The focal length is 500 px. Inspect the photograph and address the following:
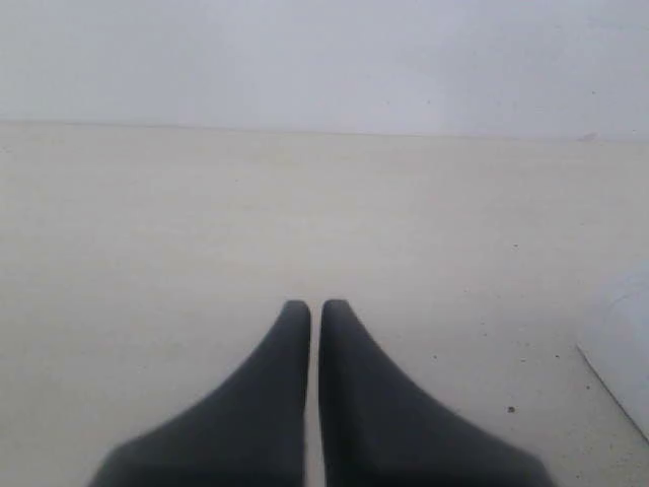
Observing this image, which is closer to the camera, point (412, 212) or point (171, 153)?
point (412, 212)

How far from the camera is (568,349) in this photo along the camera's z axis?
14.73 inches

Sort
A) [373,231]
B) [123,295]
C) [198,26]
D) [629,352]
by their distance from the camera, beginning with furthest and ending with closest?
[198,26] > [373,231] > [123,295] > [629,352]

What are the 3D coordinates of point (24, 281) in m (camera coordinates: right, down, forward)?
(-0.245, 0.050, 0.416)

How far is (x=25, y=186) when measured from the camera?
0.546 meters

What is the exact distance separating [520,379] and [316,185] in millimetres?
307

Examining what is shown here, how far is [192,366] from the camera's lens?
348mm

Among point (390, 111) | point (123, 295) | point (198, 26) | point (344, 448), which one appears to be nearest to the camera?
point (344, 448)

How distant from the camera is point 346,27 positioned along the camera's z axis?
0.612 metres

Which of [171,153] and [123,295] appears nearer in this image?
[123,295]

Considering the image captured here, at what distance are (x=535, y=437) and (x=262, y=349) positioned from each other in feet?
0.941

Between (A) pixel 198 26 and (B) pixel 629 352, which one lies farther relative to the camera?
(A) pixel 198 26

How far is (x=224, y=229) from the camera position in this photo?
49.0 cm

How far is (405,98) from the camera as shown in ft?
2.202

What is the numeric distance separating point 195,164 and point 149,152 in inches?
2.75

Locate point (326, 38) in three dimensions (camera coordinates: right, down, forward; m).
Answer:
(0.004, -0.225, 0.617)

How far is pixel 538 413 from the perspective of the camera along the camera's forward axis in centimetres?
32.6

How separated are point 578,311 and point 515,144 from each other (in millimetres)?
344

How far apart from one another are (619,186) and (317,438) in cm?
49.6

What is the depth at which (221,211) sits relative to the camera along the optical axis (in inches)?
20.40

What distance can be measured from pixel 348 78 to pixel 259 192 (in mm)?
208

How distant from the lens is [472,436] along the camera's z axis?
6.3 centimetres

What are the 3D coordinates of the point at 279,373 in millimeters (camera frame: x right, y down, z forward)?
(-7, 25, 80)
